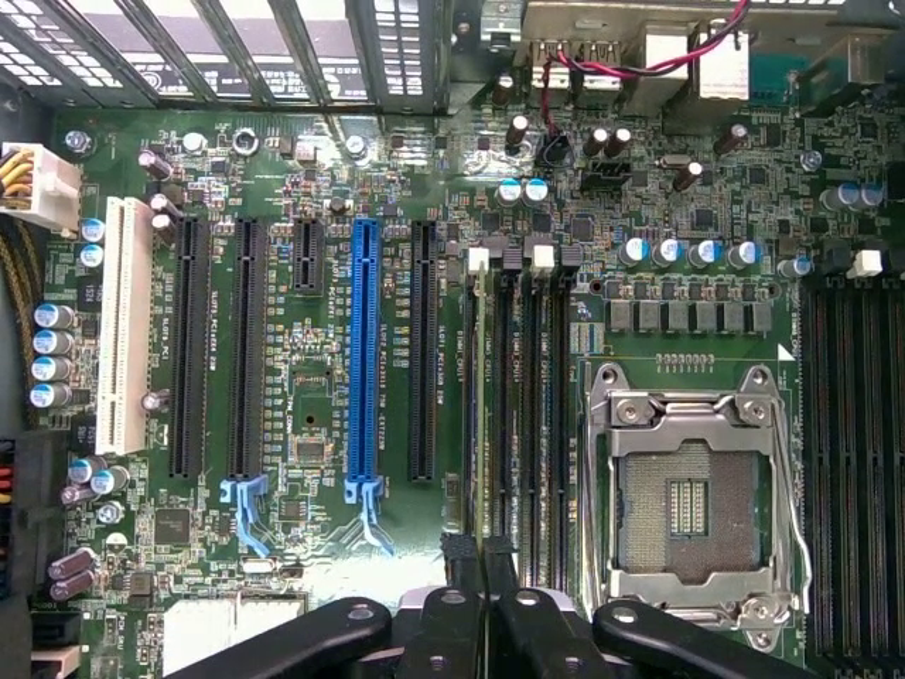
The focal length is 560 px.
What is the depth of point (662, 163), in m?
0.208
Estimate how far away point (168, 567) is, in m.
0.194
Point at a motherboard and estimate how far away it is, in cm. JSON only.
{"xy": [362, 338], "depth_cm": 19.6}
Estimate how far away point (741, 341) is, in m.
0.205
